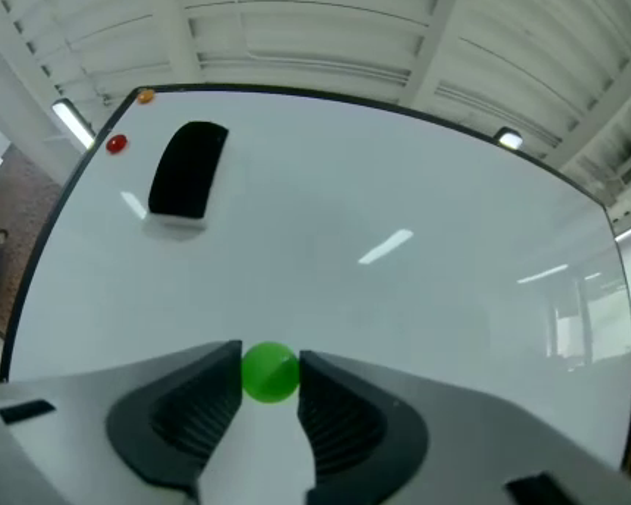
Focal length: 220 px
From the lens, the small green magnet at (270, 375) is about 106 mm away.
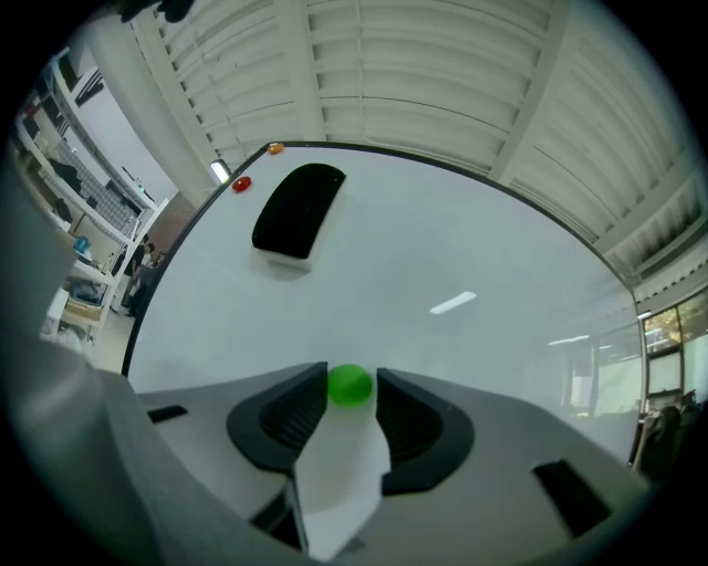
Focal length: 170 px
From the lens, pixel (233, 248) is about 149 mm away.
